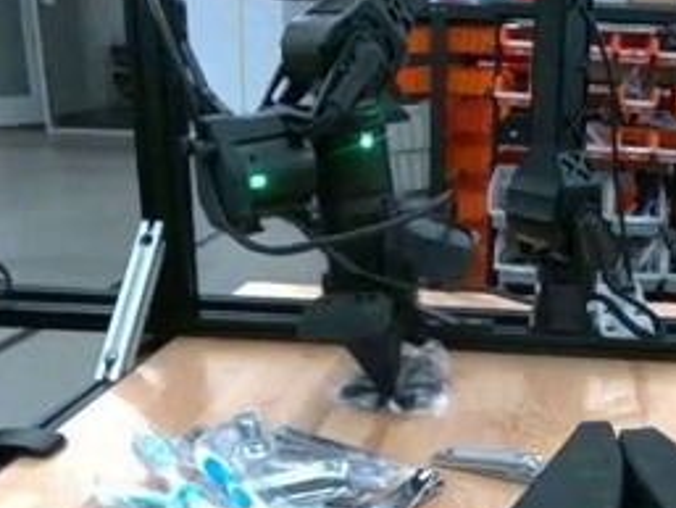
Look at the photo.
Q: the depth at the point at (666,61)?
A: 83.9 in
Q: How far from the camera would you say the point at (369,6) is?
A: 23.0 in
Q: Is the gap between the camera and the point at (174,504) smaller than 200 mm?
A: no
